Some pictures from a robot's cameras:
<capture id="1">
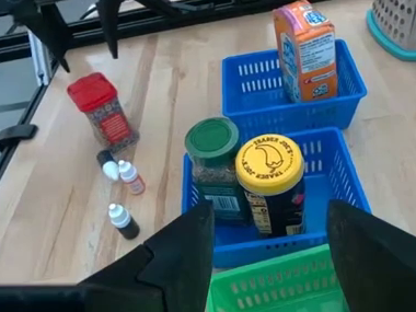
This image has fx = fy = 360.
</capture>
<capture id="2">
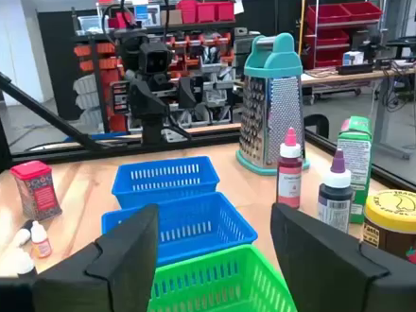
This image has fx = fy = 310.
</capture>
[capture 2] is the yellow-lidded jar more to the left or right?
right
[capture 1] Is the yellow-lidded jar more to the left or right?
right
